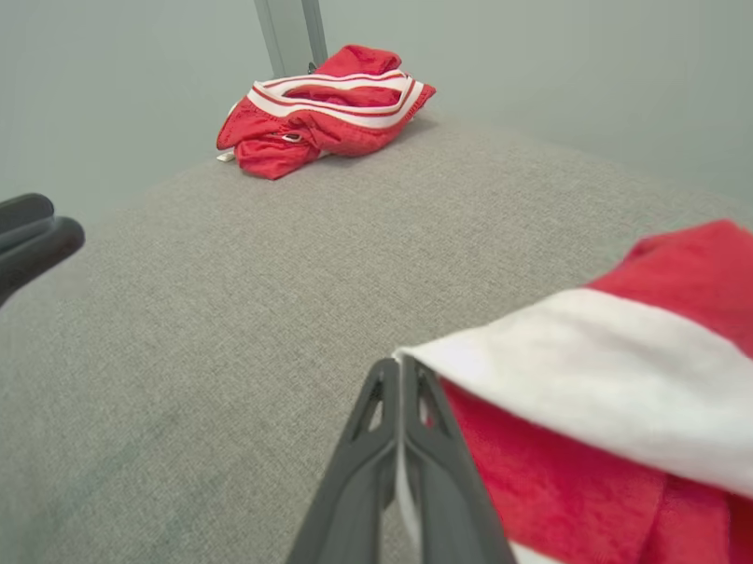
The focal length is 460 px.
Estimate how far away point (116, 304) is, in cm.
30.8
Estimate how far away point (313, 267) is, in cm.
29.8
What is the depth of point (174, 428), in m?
0.232
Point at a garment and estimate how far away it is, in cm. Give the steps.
Location: (336, 110)
Edge pixels: (234, 149), (413, 77)
Size in the image = √((413 − 234)² + (149 − 77)²) = 193 px
Real size ≈ 17.6 cm
Depth = focal length × real size ÷ size in the image = 460 × 17.6 ÷ 193 = 41.9 cm
